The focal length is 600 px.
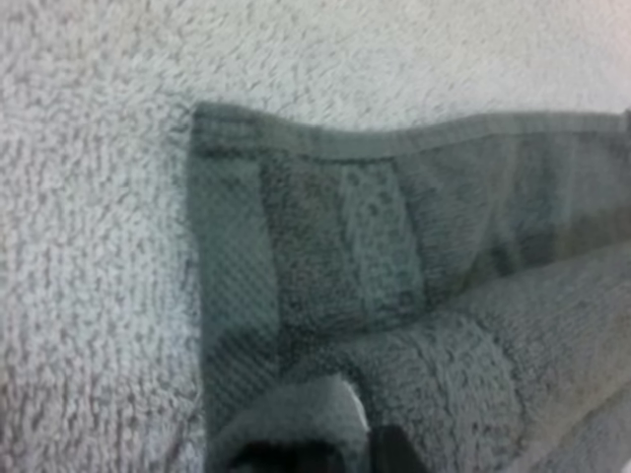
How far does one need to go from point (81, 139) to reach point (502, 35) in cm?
16.2

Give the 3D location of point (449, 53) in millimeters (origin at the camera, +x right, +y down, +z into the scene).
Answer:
(38, -62, 193)

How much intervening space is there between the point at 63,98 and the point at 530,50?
18.2 centimetres

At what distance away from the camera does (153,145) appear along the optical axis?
4.69 inches

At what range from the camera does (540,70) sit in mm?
236

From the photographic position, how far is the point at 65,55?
0.354 feet

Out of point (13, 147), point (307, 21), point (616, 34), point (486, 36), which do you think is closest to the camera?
point (13, 147)

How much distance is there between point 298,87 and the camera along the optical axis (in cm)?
14.7

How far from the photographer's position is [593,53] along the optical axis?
0.271 metres

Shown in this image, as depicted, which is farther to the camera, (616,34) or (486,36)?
(616,34)

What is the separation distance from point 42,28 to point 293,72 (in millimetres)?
58

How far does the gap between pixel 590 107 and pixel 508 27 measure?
0.069 metres

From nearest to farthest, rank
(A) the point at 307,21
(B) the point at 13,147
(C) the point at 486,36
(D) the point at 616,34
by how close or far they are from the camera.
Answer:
(B) the point at 13,147, (A) the point at 307,21, (C) the point at 486,36, (D) the point at 616,34

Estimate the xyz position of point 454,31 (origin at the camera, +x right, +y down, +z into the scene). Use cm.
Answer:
(4.0, -7.0, 19.6)

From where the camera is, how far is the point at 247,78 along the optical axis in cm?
13.6

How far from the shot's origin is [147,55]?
0.390 feet

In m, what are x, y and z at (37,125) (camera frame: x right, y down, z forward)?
(-0.050, -0.021, 0.104)

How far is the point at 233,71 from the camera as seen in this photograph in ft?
0.437

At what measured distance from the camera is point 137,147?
0.383 feet

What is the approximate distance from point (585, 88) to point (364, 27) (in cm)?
14.2

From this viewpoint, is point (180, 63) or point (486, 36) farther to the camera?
point (486, 36)

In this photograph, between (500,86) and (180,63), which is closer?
(180,63)

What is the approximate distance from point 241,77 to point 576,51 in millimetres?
182
